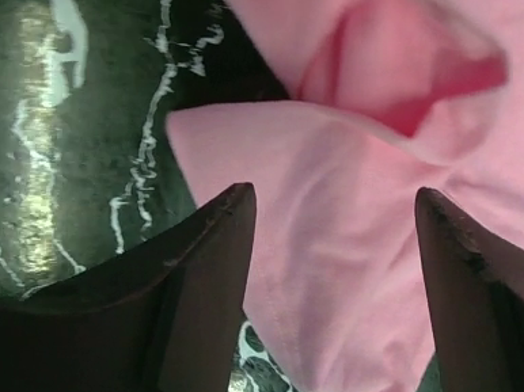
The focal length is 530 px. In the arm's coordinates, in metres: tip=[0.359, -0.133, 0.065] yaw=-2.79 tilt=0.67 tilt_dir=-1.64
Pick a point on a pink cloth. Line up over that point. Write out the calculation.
Pink cloth: pixel (507, 2)
Where the gripper would land: (300, 161)
Gap right in the image ≈ 0.084 m
Gap up in the image ≈ 0.055 m
Image right, in the arm's axes = (cos(yaw), sin(yaw)) = (cos(-2.79), sin(-2.79)) = (-0.939, -0.344)
Image up, in the arm's axes = (-sin(yaw), cos(yaw)) = (0.344, -0.939)
Move = gap right × image right + gap up × image up = 0.084 × (-0.939, -0.344) + 0.055 × (0.344, -0.939) = (-0.060, -0.081) m
New position = tip + move = (0.359, -0.133) + (-0.060, -0.081) = (0.299, -0.214) m
Length of the move = √((-0.060)² + (-0.081)²) = 0.101 m
Lined up before the move (within 0.02 m)? 0.101 ≥ 0.02, so no
